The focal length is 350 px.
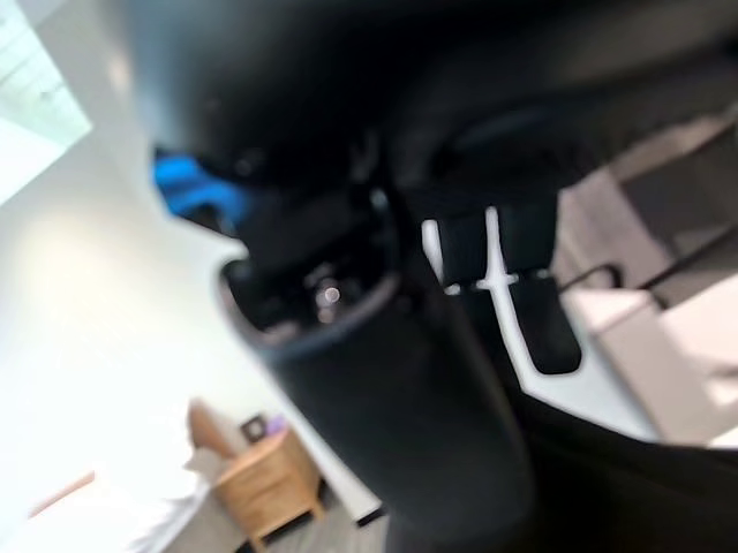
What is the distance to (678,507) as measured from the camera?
70 millimetres

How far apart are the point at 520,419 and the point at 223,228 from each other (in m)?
0.075

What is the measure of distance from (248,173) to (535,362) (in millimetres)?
117

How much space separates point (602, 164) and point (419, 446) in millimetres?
63

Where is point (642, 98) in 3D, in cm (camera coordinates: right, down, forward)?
(4.2, -2.9, 5.3)

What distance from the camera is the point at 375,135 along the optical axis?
0.178 ft

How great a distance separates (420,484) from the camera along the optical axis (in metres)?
0.072

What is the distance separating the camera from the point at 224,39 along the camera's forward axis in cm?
4.1

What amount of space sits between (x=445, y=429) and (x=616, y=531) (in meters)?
0.043

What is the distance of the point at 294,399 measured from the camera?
0.217ft

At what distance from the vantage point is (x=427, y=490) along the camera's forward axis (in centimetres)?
7.3

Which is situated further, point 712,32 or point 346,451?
point 346,451

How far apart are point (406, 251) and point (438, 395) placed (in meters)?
0.027

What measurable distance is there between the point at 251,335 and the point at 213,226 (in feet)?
0.070

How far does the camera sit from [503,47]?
0.044 m

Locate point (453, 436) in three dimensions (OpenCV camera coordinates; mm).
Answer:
(16, 29, 67)

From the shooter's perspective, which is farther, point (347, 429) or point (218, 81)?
point (347, 429)

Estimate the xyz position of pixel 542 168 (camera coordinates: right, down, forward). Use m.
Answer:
(0.032, -0.022, 0.064)

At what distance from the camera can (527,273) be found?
131mm

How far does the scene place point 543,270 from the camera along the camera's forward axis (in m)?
0.131
